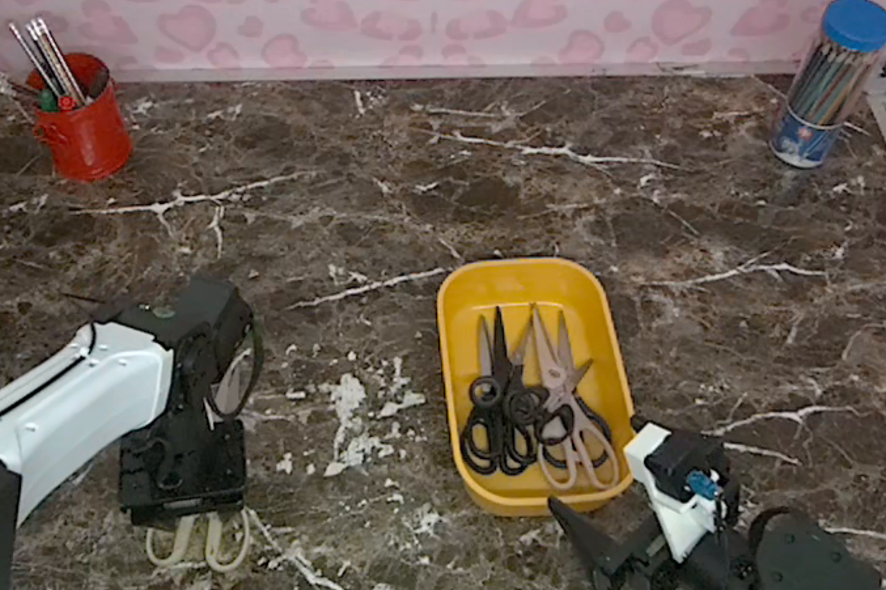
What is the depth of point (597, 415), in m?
0.932
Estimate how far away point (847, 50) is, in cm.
100.6
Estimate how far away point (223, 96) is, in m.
1.224
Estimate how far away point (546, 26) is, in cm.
122.1
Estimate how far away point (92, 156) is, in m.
1.177
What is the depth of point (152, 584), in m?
0.846
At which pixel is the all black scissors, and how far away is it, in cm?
(505, 408), 91.6 cm
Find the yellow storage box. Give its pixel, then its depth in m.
(538, 389), 0.936 m
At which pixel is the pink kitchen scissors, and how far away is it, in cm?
(572, 429), 90.7 cm
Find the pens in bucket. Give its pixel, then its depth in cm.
(60, 88), 110.2 cm
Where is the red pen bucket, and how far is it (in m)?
(90, 141), 1.152 m
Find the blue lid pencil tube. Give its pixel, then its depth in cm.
(855, 29), 100.1 cm
